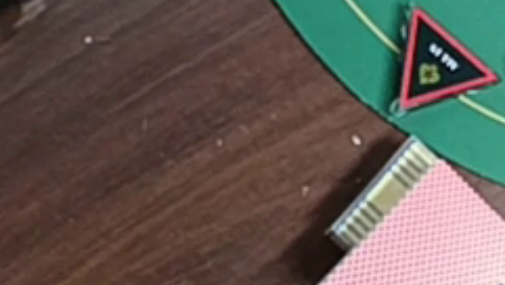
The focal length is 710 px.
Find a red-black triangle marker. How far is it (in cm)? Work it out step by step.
Location: (438, 72)
Endpoints: (404, 58), (492, 70)
Apparent size = sqrt((492 - 404)^2 + (70 - 58)^2) = 89 px
True size ≈ 5.0 cm
Depth = focal length * true size / apparent size = 710 * 5.0 / 89 = 39.9 cm
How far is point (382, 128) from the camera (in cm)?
37.6
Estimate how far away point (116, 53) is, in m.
0.355
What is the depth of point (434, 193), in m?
0.335
